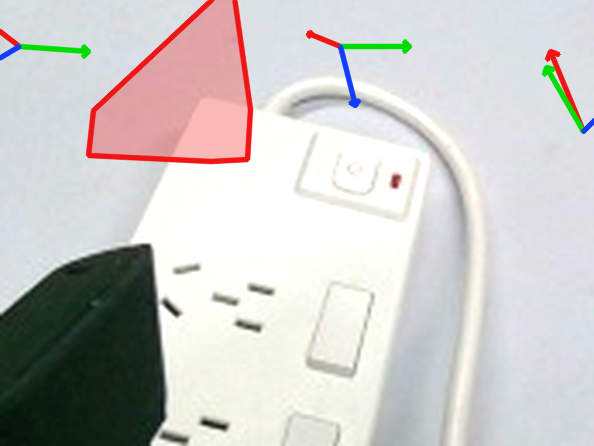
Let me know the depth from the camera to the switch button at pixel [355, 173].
Around 250 millimeters.
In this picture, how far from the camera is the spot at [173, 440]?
Around 201 millimeters.
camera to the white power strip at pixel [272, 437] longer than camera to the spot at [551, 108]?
No.
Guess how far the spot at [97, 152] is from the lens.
Around 285 millimeters.
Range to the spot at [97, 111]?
Around 297 millimeters.
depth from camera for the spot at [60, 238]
Around 264 millimeters.
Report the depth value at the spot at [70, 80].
Around 305 millimeters.
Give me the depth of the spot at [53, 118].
Around 294 millimeters.
